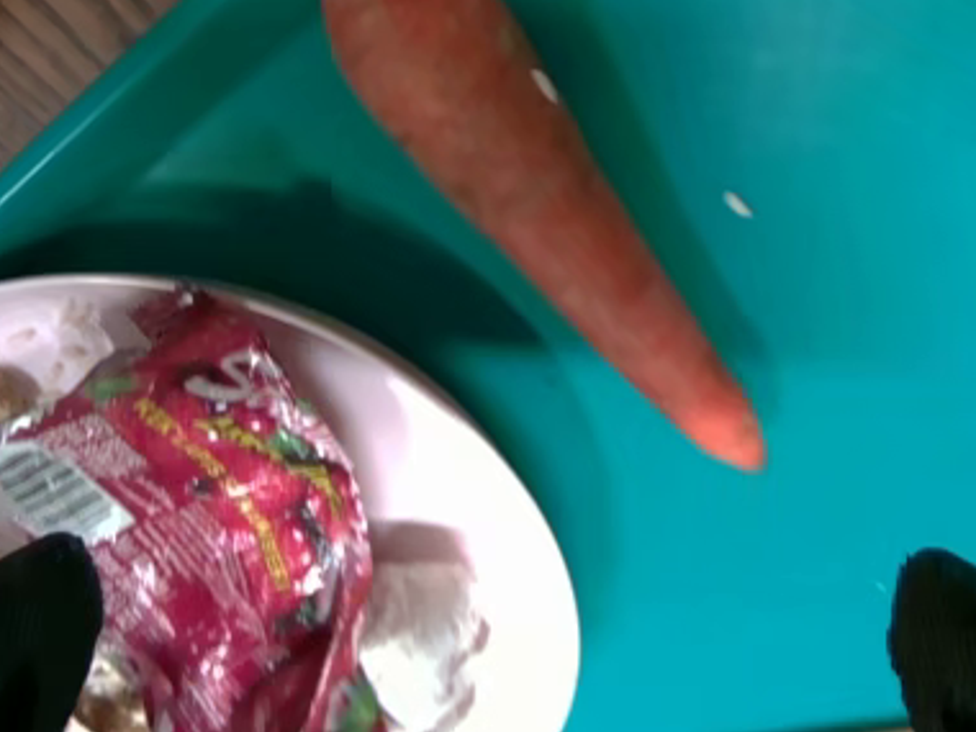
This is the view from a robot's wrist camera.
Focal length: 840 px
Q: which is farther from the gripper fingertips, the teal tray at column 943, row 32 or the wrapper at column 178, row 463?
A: The teal tray
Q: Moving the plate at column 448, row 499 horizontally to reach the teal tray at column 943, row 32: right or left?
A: Right
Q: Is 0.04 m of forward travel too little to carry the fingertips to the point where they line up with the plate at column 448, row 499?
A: Yes
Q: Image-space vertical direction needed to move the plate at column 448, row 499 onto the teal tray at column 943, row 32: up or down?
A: Up
